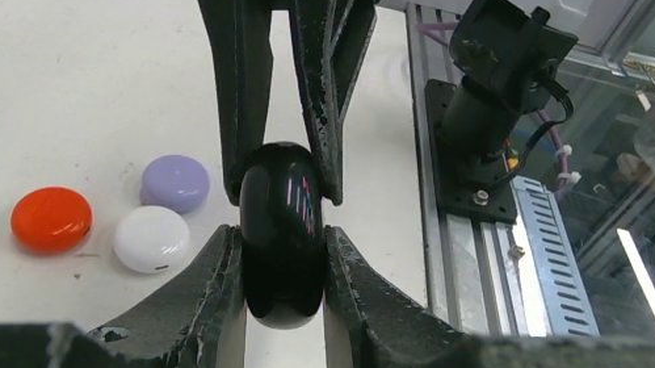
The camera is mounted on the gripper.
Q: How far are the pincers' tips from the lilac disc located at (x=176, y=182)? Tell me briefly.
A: 23.5 centimeters away.
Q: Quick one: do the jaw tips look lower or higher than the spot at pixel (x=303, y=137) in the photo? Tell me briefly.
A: In the photo, the jaw tips appear lower than the spot at pixel (x=303, y=137).
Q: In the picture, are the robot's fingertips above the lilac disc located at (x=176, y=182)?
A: No.
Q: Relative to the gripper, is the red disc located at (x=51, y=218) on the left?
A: Yes.
